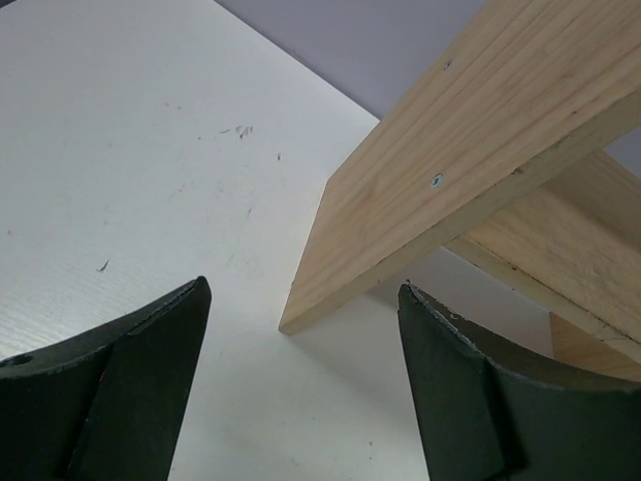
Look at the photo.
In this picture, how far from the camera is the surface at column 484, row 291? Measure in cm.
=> 53.4 centimeters
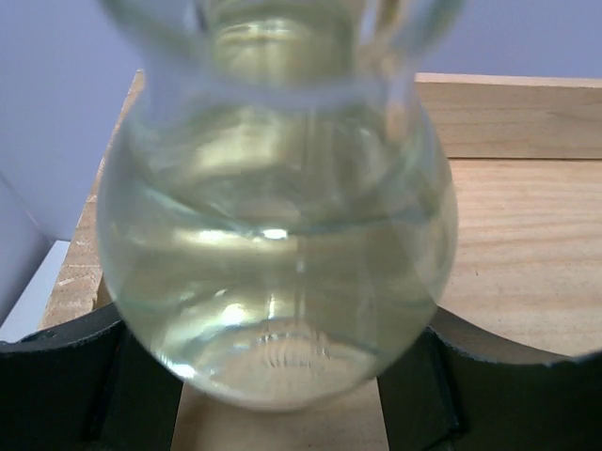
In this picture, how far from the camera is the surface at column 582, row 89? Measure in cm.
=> 21.9 centimeters
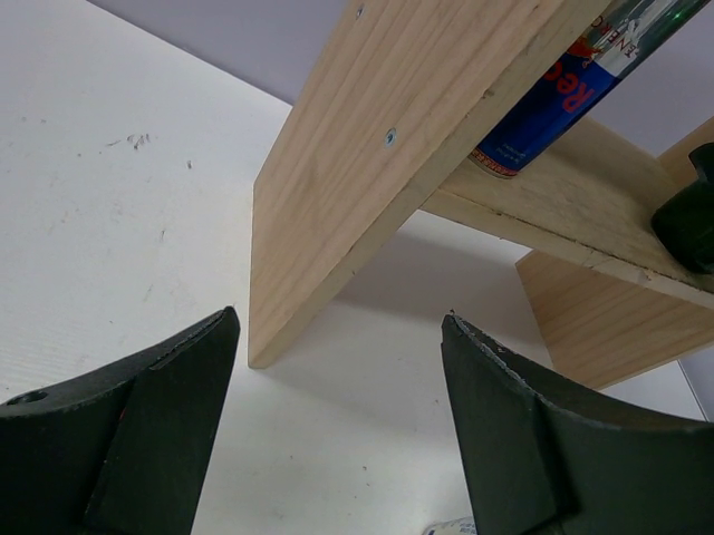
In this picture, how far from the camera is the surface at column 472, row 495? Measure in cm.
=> 11.2 centimeters
